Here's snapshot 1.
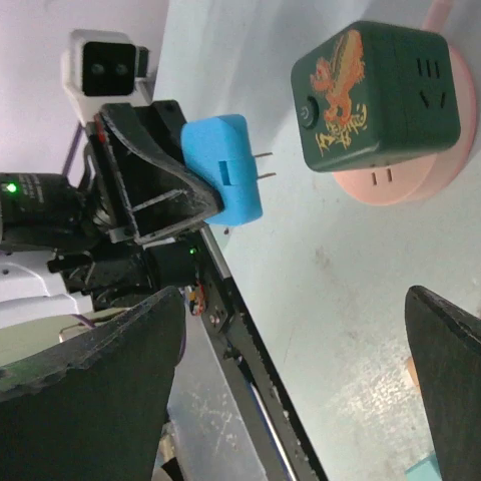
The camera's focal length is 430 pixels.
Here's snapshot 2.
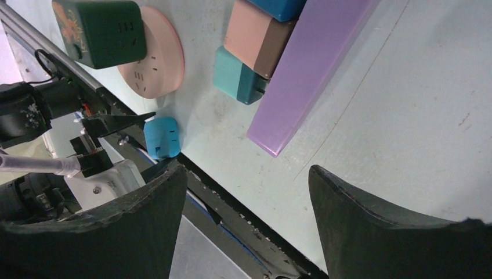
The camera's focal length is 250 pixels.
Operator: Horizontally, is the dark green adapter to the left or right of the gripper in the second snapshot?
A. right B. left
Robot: B. left
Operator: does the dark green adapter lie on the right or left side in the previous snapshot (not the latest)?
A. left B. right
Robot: B. right
